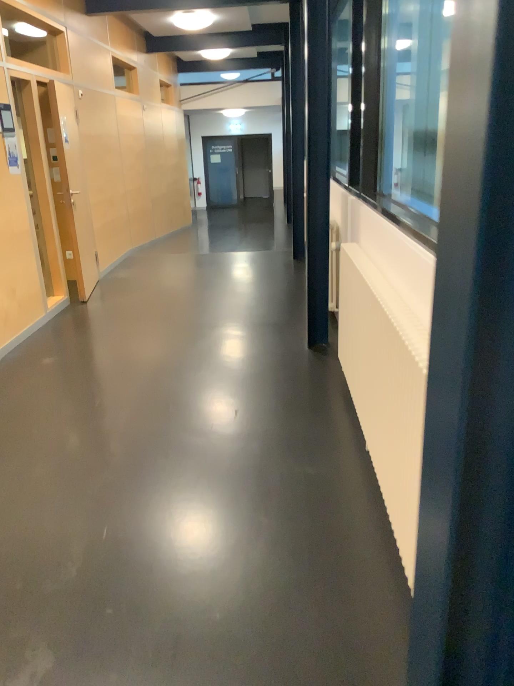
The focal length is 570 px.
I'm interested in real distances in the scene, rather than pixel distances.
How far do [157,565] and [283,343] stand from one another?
239 centimetres

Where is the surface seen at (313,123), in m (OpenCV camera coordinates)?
(0.37, -1.36, 3.64)

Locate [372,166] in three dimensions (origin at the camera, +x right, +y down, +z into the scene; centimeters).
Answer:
(77, -111, 373)

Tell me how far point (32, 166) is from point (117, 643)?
4021 mm

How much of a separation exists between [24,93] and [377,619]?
14.8 feet

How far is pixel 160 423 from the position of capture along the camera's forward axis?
314cm

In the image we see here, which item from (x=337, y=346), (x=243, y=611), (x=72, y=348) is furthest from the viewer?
(x=72, y=348)

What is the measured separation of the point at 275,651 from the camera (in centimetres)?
172

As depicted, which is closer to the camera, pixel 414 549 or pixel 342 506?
pixel 414 549

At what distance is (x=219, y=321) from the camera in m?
4.79

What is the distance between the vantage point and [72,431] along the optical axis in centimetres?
308

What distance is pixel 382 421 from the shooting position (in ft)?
7.25

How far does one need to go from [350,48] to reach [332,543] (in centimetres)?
317

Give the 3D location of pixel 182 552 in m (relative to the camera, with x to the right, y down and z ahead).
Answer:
(-0.28, 0.82, 2.13)

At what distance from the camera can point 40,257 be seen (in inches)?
192

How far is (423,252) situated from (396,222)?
52 centimetres

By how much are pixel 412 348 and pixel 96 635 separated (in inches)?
53.8

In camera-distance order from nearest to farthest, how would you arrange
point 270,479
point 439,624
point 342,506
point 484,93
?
point 484,93 < point 439,624 < point 342,506 < point 270,479

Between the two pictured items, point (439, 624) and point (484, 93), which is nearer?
point (484, 93)

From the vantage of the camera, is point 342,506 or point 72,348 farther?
point 72,348

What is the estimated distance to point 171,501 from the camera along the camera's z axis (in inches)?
96.3

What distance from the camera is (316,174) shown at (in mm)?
3686

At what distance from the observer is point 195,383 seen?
3629mm
